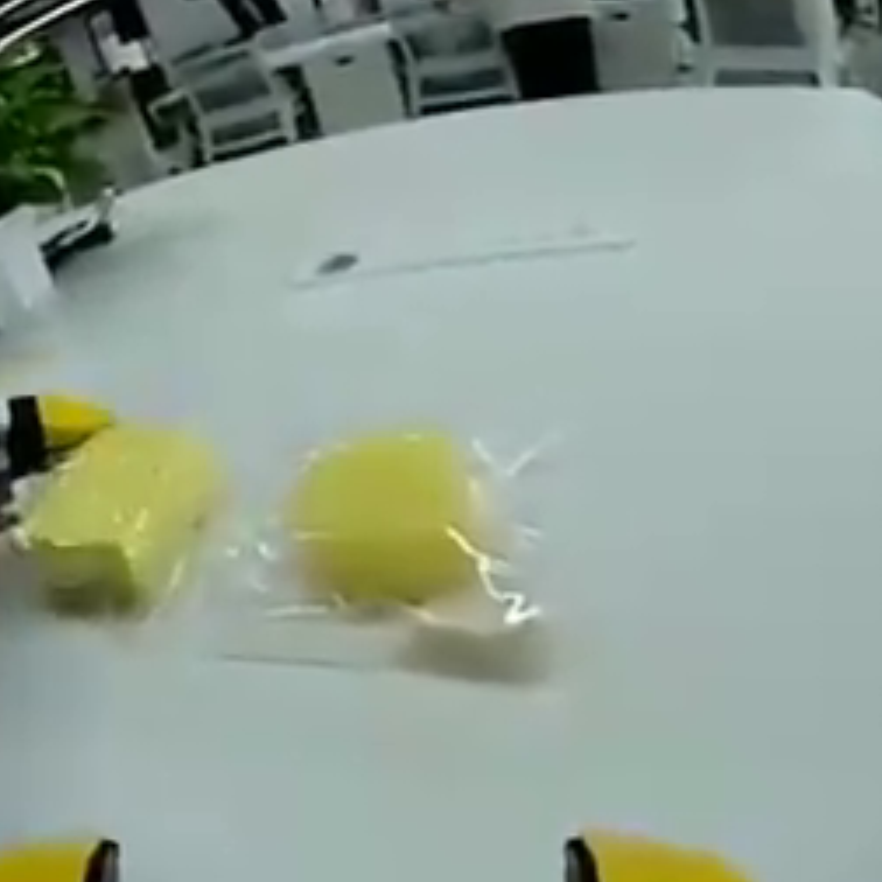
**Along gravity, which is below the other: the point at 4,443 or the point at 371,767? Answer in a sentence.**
It's the point at 371,767.

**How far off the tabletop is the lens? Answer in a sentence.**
It's 23.0 cm up.

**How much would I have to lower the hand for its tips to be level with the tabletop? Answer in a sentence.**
I'd estimate 10.6 cm.

